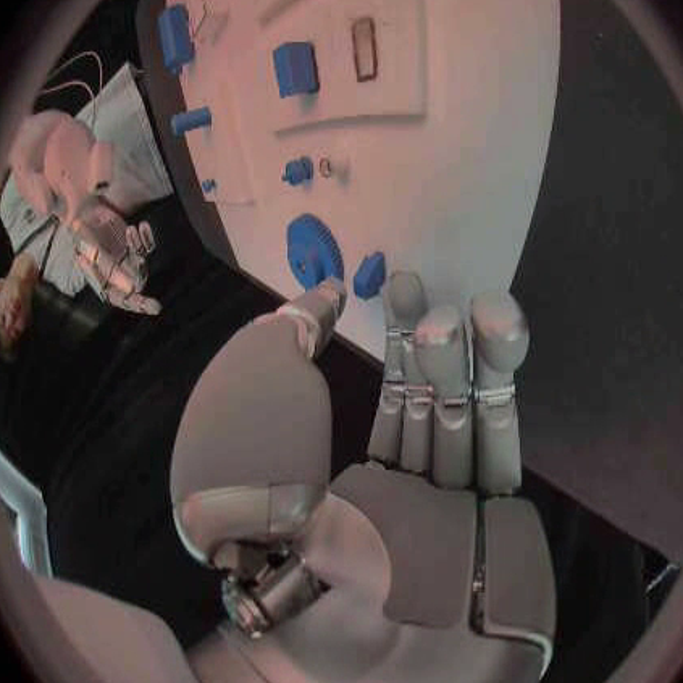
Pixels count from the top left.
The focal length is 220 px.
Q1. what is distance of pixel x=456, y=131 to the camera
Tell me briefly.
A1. Somewhere near 6.8 centimeters.

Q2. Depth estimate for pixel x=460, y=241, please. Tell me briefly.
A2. Maybe 9.6 centimeters.

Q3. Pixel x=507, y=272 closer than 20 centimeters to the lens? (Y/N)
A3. Y

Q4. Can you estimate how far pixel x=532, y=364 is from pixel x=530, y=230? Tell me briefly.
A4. Around 6.8 centimeters, point to point.

